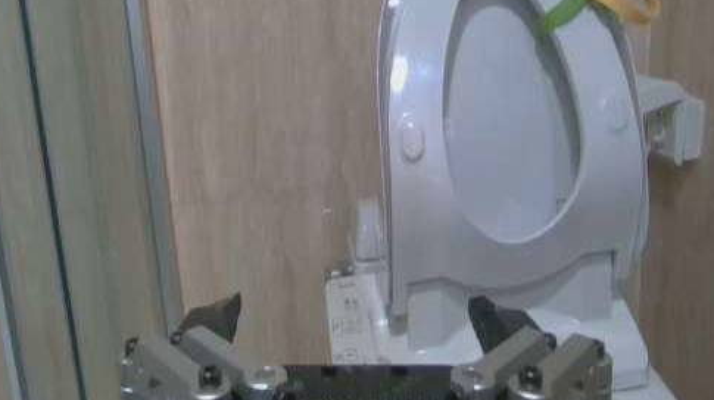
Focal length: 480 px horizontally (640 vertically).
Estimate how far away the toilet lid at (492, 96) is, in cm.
70.1
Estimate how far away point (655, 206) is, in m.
1.083
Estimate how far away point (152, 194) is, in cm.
96.2
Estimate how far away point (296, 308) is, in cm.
105.9
